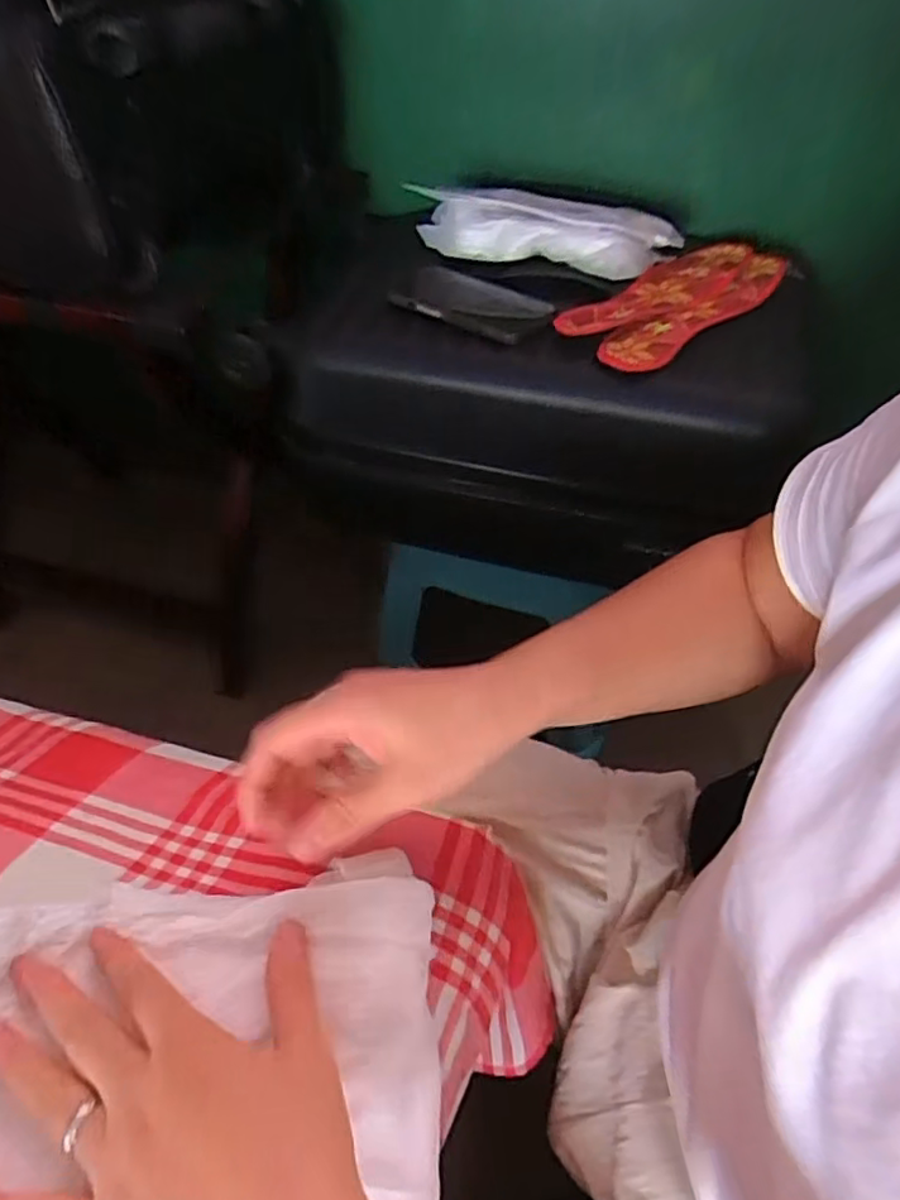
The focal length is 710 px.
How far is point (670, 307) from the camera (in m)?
0.652
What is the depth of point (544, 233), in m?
0.678
